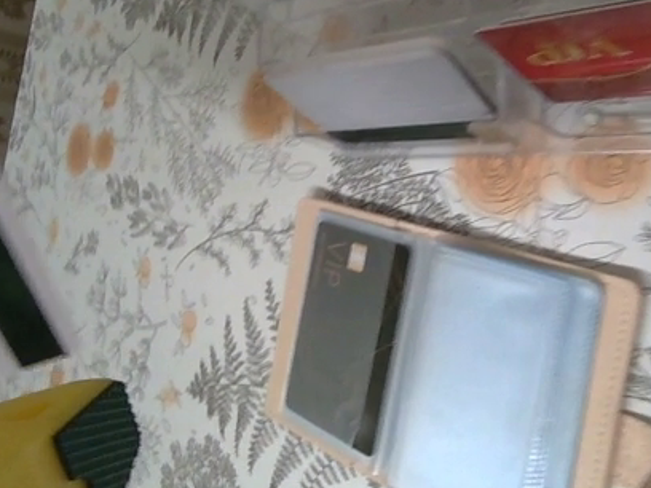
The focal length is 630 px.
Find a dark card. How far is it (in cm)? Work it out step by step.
Pixel: (359, 270)
Edge pixels: (327, 433), (365, 232)
Span in pixels = √((365 - 327)² + (433 - 232)²) = 205 px
Physical span ≈ 8.5 cm
Depth = focal length · physical span / span in pixels = 630 · 8.5 / 205 = 26.1 cm
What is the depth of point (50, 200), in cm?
48.2
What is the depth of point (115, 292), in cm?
40.1
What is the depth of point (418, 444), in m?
0.232
